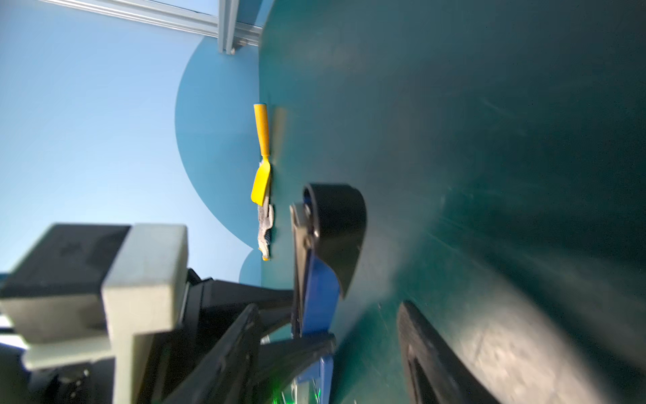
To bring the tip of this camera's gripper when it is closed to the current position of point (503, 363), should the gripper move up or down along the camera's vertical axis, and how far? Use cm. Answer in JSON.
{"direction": "down", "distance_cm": 1.8}

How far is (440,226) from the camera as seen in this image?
0.385 ft

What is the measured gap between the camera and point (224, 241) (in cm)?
66.0

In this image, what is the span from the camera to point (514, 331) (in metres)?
0.089

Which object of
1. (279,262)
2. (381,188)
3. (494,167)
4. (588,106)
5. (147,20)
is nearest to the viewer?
(588,106)

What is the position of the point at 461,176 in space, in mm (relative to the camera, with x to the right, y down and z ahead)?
(64, -4, 106)

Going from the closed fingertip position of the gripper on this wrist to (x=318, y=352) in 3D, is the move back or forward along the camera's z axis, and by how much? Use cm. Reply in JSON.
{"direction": "forward", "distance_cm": 5.7}

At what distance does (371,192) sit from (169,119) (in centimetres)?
59.2

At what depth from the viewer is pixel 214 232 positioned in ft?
2.113

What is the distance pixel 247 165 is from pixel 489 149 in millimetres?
625

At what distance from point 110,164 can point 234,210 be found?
0.291 metres

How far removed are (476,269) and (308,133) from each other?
22.5cm

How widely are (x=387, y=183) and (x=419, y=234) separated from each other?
0.122 feet

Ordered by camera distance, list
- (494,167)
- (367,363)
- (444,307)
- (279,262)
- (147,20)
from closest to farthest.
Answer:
(494,167), (444,307), (367,363), (279,262), (147,20)

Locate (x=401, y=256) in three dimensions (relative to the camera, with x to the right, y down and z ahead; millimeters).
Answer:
(48, 42, 143)

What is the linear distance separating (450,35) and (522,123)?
5.3 cm

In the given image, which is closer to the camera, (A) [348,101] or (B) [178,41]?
(A) [348,101]

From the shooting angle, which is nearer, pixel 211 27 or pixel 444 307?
pixel 444 307

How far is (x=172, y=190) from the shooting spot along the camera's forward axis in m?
0.585

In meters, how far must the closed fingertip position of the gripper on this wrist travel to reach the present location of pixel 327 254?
0.023

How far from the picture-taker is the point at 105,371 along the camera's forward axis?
0.342 feet

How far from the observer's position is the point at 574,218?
0.238 feet

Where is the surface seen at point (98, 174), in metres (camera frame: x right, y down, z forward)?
(-0.521, -0.022, 0.521)

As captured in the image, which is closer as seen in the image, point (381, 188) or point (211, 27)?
point (381, 188)

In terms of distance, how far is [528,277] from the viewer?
0.276ft

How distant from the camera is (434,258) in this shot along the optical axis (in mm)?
121

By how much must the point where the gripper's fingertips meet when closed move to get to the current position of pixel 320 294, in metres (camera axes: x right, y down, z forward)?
(-0.001, 0.006, 0.032)
